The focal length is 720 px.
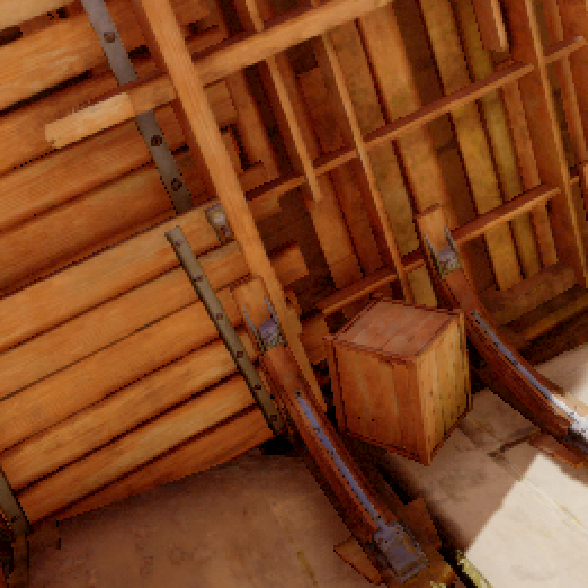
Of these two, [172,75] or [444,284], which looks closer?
[172,75]

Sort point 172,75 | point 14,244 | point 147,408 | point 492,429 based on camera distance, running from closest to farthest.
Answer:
point 172,75
point 14,244
point 147,408
point 492,429

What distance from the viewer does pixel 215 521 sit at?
4104 millimetres

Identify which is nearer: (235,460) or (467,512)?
(467,512)

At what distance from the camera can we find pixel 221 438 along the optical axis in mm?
4489

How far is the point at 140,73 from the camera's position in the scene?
3.72 metres

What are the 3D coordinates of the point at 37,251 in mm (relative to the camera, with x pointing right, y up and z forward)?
(-1432, 246, 3874)

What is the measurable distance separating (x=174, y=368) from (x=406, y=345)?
1299 mm

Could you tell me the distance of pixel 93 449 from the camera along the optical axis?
422cm

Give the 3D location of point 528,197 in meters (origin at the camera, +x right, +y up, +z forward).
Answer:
(1.54, 0.68, 4.98)

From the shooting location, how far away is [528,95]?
474 centimetres

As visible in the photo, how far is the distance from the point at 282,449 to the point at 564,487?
1.54 meters

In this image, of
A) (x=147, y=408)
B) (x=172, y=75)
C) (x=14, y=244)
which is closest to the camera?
(x=172, y=75)

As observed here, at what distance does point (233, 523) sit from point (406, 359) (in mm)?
1286

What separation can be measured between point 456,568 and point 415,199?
2169 millimetres

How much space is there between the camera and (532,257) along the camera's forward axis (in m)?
5.37

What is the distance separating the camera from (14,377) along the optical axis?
12.5ft

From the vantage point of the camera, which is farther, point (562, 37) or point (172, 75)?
point (562, 37)

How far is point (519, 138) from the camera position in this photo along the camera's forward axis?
494 centimetres

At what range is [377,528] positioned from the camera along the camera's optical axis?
12.4 ft

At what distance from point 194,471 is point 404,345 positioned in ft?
4.88

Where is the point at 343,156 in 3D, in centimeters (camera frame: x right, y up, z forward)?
(28, 83, 425)

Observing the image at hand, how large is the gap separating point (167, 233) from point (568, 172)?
9.48 ft
